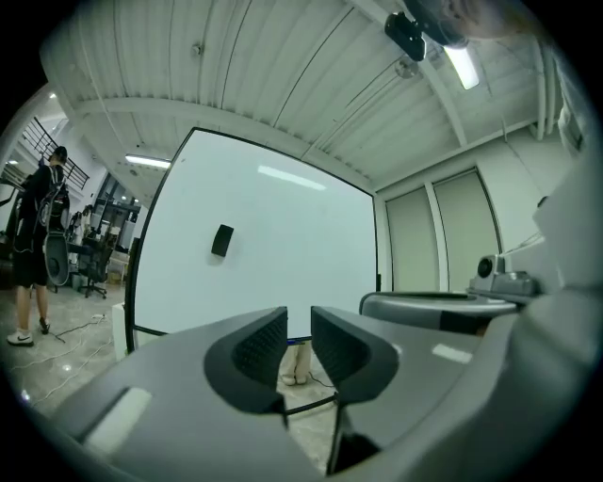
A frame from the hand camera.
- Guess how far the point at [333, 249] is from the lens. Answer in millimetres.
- approximately 656 millimetres
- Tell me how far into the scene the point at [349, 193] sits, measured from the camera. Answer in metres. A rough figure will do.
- approximately 0.79 metres
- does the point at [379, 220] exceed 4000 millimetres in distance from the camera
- no
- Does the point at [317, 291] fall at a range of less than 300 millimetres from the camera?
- no
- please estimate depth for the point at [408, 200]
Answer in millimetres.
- approximately 1962 millimetres
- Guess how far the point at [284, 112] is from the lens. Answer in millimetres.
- approximately 1270 millimetres
